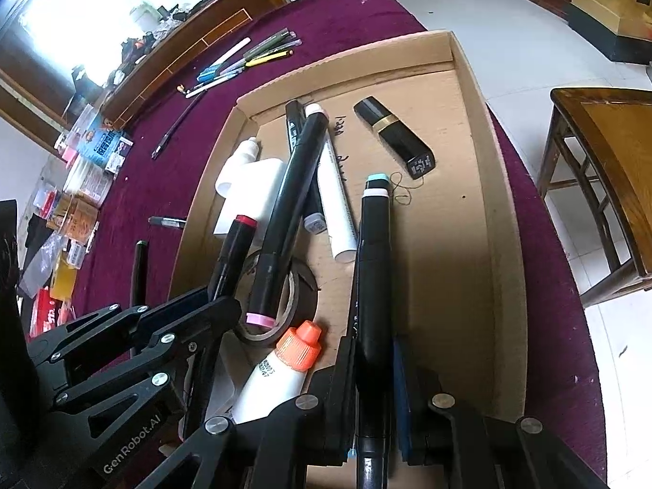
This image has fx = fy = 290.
- Quick one: in the image, is the tape roll right of the cardboard box located at (458, 264) or left of it? Return JSON.
- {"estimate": "left"}
- Measured against the orange cap located at (299, 348), does the cardboard box located at (458, 264) sit left or right in the frame? Return JSON.
- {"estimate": "right"}
- Is the orange cap located at (299, 348) too wide to be grasped by fingers that can open only to 0.9 centimetres? Return JSON.
- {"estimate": true}
- Is the orange cap located at (299, 348) located up or down from the cardboard box located at (458, 264), as seen in the picture? Return JSON.
- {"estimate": "down"}
